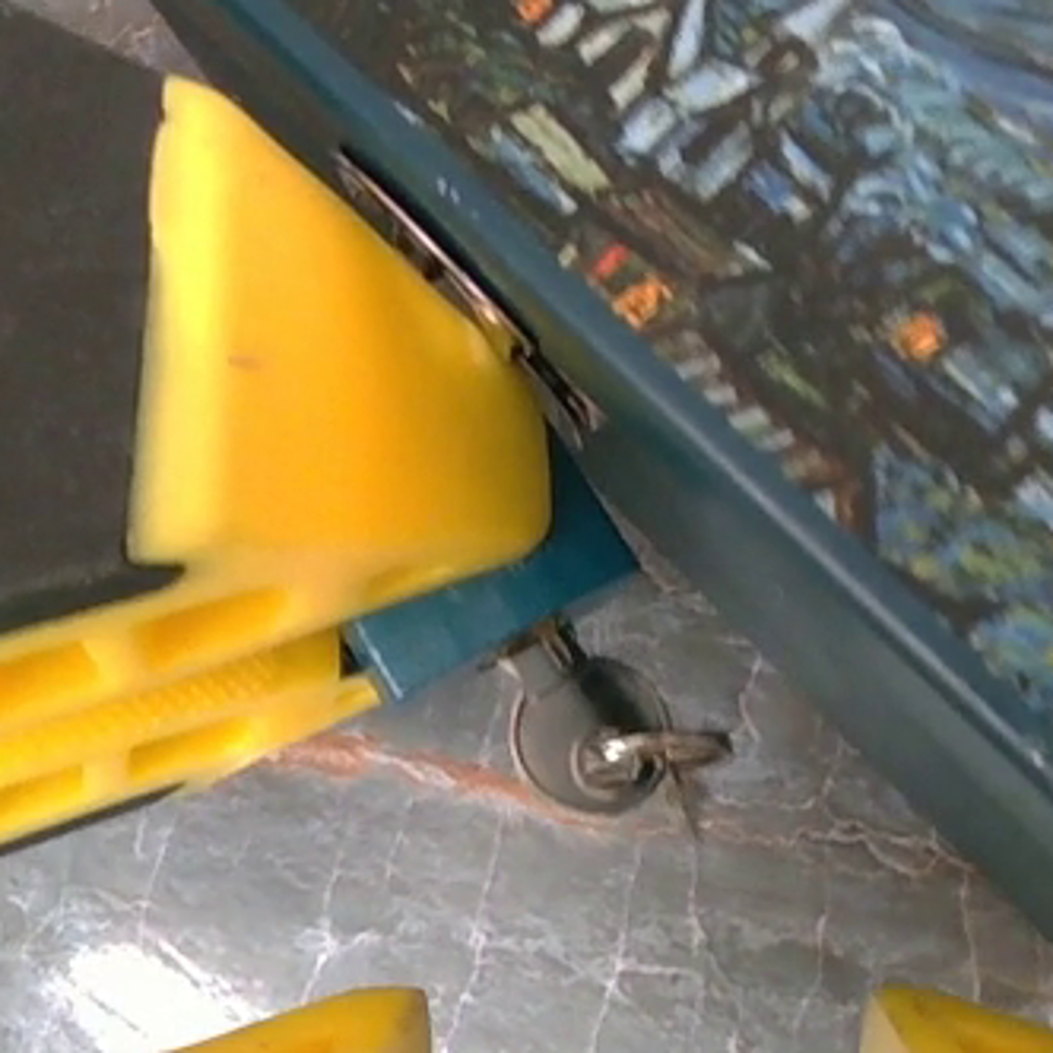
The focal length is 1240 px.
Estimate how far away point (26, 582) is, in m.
0.07
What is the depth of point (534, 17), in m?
0.09
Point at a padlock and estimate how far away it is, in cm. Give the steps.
Pixel: (490, 626)
Endpoints: (384, 697), (598, 503)
Span in the image = √((598 - 384)² + (697 - 503)²) = 289 px
Actual span ≈ 2.5 cm
Depth = focal length · actual span / span in the image = 1240 · 2.5 / 289 = 10.7 cm
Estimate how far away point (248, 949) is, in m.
0.17
